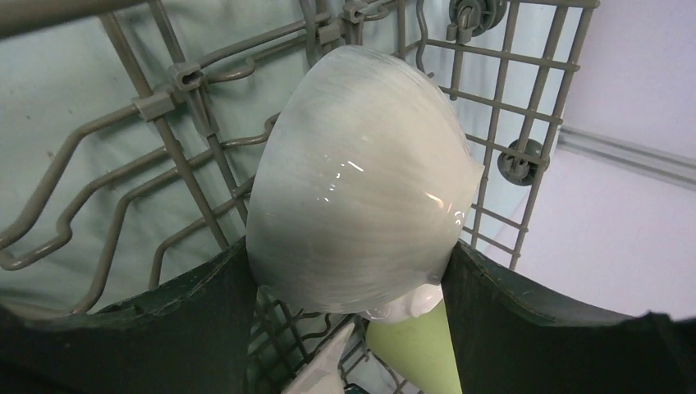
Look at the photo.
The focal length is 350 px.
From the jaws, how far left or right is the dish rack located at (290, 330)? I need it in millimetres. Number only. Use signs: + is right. -43
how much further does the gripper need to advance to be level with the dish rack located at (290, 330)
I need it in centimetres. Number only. 0.7
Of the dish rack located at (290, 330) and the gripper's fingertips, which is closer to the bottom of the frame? the dish rack located at (290, 330)
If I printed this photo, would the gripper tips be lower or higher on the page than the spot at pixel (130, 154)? lower
